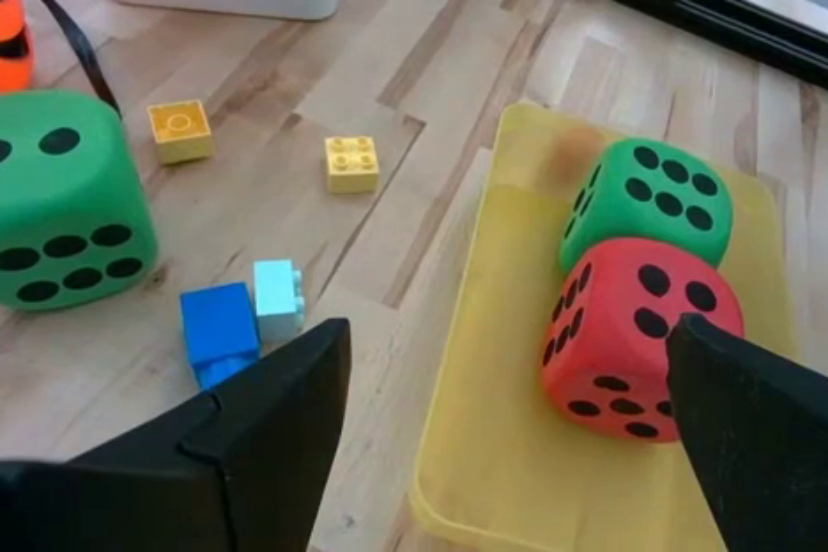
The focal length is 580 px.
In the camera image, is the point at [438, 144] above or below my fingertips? above
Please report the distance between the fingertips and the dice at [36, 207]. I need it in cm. 23.0 cm
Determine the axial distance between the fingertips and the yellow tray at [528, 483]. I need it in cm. 14.0 cm
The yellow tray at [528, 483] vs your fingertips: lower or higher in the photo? lower
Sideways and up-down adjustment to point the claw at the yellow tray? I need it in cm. right: 2.9 cm, down: 16.6 cm
